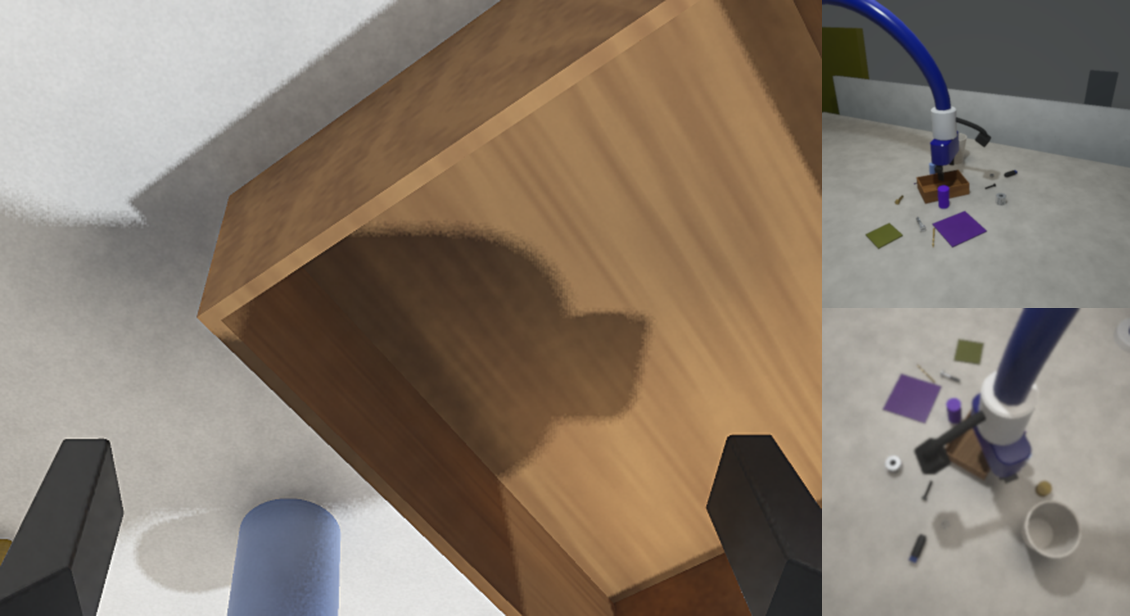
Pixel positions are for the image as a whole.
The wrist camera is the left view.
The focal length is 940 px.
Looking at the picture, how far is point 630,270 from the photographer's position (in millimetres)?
160

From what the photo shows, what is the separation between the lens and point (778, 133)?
5.81 inches

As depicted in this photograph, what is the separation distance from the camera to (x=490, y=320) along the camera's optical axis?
0.540 feet

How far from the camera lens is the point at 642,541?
19.7 centimetres

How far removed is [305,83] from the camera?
143 millimetres

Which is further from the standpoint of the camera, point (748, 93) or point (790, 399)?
point (790, 399)

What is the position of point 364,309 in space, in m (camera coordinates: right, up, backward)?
(-0.008, 0.000, -0.162)

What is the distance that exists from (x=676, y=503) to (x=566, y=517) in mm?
22

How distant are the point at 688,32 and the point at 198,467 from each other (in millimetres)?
119

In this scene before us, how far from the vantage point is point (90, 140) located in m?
0.15

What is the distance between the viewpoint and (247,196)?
5.75 inches

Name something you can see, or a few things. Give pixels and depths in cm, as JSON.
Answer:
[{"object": "tray", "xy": [607, 289], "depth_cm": 16.2}]

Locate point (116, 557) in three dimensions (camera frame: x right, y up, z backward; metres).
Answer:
(-0.063, -0.053, -0.198)

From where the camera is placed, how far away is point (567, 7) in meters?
0.12

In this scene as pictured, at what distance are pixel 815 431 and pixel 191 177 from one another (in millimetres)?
126

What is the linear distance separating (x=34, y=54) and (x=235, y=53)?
30 mm
